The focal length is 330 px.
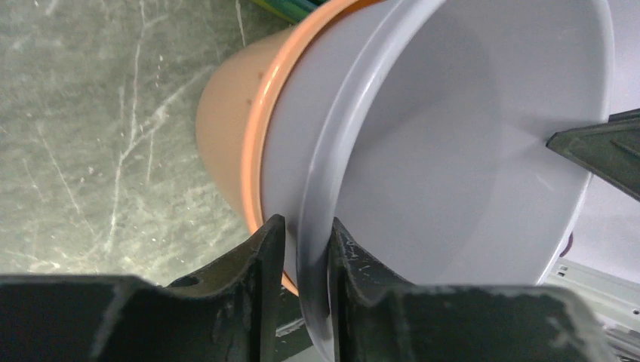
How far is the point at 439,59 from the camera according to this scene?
0.781 feet

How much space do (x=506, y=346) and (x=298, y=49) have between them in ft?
0.500

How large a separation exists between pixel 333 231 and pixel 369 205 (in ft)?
0.504

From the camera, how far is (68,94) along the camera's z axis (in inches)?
12.85

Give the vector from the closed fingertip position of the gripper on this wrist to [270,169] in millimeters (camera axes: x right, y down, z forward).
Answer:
(-18, -24, 10)

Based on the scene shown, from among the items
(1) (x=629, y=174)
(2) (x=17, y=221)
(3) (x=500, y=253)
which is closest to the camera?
(1) (x=629, y=174)

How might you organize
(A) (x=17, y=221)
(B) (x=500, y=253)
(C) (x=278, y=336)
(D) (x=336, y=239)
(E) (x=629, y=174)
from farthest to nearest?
(C) (x=278, y=336), (A) (x=17, y=221), (B) (x=500, y=253), (E) (x=629, y=174), (D) (x=336, y=239)

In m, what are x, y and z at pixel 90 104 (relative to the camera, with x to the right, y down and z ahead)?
(-0.240, -0.082, 0.337)

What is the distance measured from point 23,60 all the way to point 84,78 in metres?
0.048

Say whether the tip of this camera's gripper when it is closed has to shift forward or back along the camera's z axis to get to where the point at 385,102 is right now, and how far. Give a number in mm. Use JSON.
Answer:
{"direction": "forward", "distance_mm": 113}

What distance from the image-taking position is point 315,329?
0.133m

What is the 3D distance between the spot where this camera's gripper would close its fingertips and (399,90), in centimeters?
15.7

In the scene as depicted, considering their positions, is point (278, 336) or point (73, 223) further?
point (278, 336)

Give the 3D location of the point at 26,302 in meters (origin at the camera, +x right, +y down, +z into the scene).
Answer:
(-0.030, 0.012, 0.033)

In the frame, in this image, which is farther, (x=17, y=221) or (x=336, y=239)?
(x=17, y=221)

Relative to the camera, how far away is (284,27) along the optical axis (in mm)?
437

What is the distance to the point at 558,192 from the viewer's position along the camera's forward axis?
0.830 ft

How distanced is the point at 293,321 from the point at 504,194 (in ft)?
1.188

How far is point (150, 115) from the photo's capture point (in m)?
0.367

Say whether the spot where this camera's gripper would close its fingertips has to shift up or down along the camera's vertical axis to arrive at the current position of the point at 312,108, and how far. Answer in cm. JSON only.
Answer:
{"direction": "up", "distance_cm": 4.8}

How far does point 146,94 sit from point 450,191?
0.335m

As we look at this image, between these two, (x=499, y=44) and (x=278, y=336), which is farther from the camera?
(x=278, y=336)

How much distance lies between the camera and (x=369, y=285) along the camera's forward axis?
0.074 meters

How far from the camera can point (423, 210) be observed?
0.273 meters

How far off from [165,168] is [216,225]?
9.6cm

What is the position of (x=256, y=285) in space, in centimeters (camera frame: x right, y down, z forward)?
(-1.4, 2.4, 7.6)

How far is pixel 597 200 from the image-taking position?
666 mm
